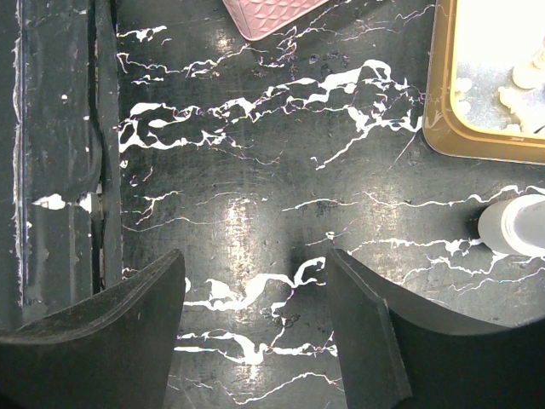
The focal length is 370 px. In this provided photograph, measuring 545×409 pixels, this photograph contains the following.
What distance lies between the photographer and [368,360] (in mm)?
93

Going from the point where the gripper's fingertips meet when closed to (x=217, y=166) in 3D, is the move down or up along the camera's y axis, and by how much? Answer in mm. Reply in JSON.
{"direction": "up", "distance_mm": 50}

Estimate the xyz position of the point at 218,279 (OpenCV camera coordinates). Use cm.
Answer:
(-4.1, 5.6, 27.4)

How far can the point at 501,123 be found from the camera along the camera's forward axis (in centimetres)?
24.6

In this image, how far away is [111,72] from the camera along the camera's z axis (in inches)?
12.09

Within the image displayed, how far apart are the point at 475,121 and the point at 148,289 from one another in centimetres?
23.9

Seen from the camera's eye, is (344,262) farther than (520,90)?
No

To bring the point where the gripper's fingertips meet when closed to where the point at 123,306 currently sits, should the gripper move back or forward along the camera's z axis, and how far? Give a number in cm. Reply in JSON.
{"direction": "back", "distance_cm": 6.4}

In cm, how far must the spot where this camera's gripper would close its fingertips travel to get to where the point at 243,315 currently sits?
13.5

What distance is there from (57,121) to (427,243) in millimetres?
312

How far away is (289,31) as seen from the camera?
0.284m

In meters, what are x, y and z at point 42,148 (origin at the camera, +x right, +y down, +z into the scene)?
(-0.198, -0.048, 0.309)

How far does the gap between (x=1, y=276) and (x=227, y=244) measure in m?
0.199

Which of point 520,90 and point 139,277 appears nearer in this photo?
point 139,277

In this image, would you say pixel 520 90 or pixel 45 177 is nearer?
pixel 520 90

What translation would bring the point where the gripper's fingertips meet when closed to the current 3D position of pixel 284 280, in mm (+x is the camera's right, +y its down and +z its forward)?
(16, 34, 117)

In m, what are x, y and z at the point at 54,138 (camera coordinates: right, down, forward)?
(-0.187, -0.057, 0.309)

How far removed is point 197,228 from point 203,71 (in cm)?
12.5

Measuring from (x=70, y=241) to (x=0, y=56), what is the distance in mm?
182

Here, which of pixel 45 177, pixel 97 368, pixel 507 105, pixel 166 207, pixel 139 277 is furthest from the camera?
pixel 45 177

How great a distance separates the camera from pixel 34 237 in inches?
11.85

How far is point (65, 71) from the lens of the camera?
12.38 inches

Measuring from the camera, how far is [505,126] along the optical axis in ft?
0.805

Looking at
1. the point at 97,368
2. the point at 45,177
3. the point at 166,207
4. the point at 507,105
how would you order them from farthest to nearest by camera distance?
the point at 45,177
the point at 166,207
the point at 507,105
the point at 97,368

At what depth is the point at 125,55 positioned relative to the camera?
0.304 metres

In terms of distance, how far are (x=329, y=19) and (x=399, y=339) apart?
266 mm

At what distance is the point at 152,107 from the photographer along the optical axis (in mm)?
295
